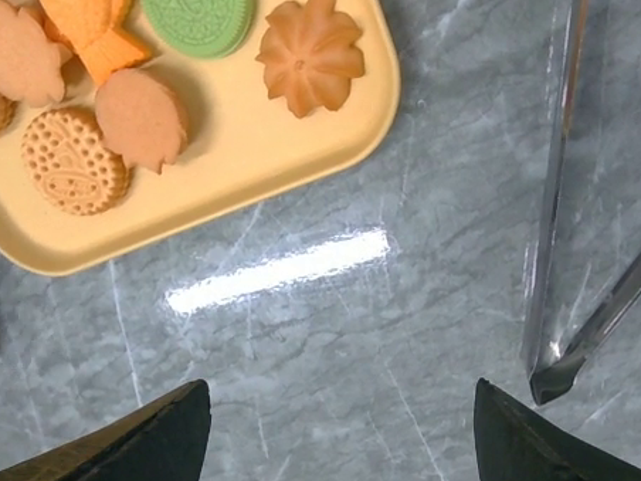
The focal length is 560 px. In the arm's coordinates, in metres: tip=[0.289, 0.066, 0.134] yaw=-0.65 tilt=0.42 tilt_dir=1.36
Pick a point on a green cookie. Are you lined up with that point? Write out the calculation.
Green cookie: at (203, 23)
Where the gripper would land: (399, 238)
Error right in the picture ~ -0.077 m
Error up in the picture ~ 0.088 m
Picture right, in the arm's axes = (cos(yaw), sin(yaw)) = (cos(-0.65), sin(-0.65)) = (0.796, -0.605)
Picture up, in the arm's axes = (-sin(yaw), cos(yaw)) = (0.605, 0.796)
Move = error right * picture right + error up * picture up = -0.077 * (0.796, -0.605) + 0.088 * (0.605, 0.796) = (-0.008, 0.117) m
Goal = tip + move = (0.289, 0.066) + (-0.008, 0.117) = (0.281, 0.183) m
Distance to move = sqrt((-0.008)**2 + 0.117**2) = 0.117 m
Lined up (within 0.02 m)? 0.117 >= 0.02, so no
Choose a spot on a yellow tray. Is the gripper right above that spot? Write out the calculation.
Yellow tray: at (251, 152)
Where the gripper would land: (399, 238)
Error right in the picture ~ -0.066 m
Error up in the picture ~ 0.037 m
Picture right, in the arm's axes = (cos(yaw), sin(yaw)) = (cos(-0.65), sin(-0.65)) = (0.796, -0.605)
Picture up, in the arm's axes = (-sin(yaw), cos(yaw)) = (0.605, 0.796)
Move = error right * picture right + error up * picture up = -0.066 * (0.796, -0.605) + 0.037 * (0.605, 0.796) = (-0.030, 0.069) m
Goal = tip + move = (0.289, 0.066) + (-0.030, 0.069) = (0.259, 0.135) m
Distance to move = sqrt((-0.030)**2 + 0.069**2) = 0.075 m
Lined up (within 0.02 m)? 0.075 >= 0.02, so no
